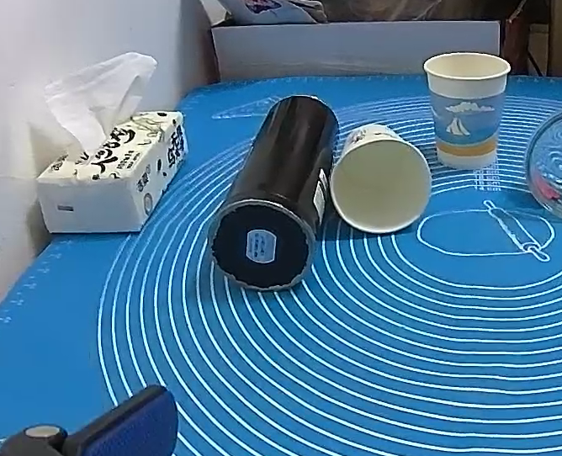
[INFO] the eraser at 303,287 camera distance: not found
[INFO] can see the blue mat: Y
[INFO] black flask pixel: 276,192
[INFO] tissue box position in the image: 116,178
